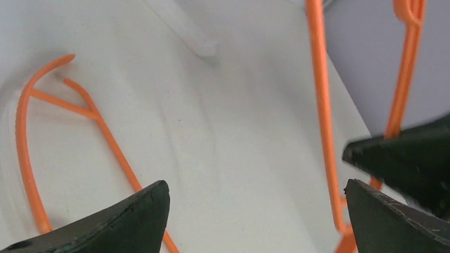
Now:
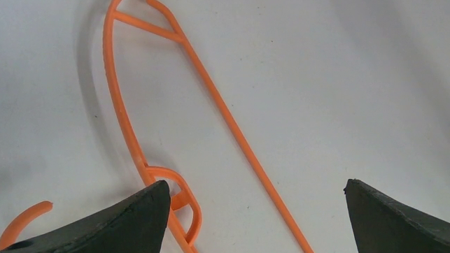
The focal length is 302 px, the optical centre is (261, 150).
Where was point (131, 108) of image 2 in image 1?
[38, 177]
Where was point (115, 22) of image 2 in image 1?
[30, 97]
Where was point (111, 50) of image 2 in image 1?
[24, 124]
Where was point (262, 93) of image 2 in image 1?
[169, 165]
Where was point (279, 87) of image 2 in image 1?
[185, 159]
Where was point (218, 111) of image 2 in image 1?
[126, 180]
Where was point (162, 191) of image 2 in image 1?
on the gripper
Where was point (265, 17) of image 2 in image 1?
[174, 101]
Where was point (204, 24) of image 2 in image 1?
[118, 104]
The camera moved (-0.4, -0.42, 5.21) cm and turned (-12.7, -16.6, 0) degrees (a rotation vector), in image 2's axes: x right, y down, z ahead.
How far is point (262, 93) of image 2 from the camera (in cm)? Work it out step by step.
Match in image 1: (169, 165)
Lens distortion: small
Corrected for the turn = (169, 165) rotated by (12.7, 16.6, 0) degrees = (259, 98)
Disparity in y = 98 − 93 = 5 px, too small to triangulate
Depth ≈ 29.5 cm
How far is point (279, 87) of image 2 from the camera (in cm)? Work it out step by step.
Match in image 1: (185, 159)
Lens distortion: small
Corrected for the turn = (185, 159) rotated by (12.7, 16.6, 0) degrees = (274, 92)
Disparity in x = 274 − 279 = -5 px, too small to triangulate
Depth ≈ 30.7 cm
